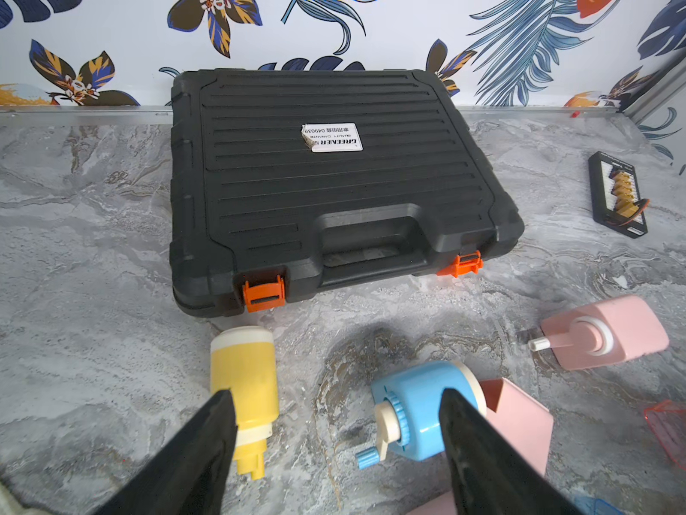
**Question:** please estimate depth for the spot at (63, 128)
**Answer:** 35.0 centimetres

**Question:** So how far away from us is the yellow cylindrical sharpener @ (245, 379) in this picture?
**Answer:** 20.2 centimetres

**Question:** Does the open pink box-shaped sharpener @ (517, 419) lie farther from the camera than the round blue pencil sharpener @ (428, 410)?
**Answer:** yes

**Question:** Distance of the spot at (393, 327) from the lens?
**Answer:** 32.3 centimetres

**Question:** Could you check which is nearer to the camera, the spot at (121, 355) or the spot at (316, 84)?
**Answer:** the spot at (121, 355)

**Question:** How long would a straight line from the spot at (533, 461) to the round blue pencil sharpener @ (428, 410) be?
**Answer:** 10.5 centimetres

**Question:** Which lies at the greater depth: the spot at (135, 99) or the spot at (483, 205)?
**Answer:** the spot at (135, 99)

